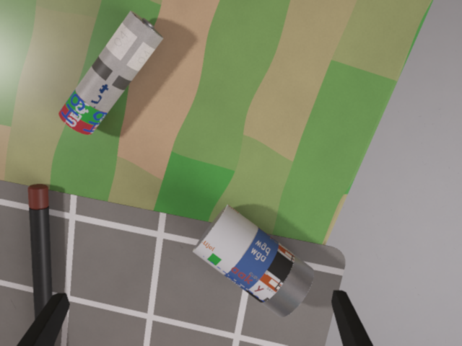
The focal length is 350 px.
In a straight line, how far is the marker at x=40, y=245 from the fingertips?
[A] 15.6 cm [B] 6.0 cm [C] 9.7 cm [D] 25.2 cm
A
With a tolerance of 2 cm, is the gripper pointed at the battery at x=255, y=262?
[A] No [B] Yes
A
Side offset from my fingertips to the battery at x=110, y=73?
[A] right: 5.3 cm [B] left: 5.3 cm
B
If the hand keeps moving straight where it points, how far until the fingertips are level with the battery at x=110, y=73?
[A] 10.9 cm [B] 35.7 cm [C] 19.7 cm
A
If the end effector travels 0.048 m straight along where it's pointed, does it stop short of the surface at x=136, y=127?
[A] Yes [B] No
A
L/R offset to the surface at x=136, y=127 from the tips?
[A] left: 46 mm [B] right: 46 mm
A
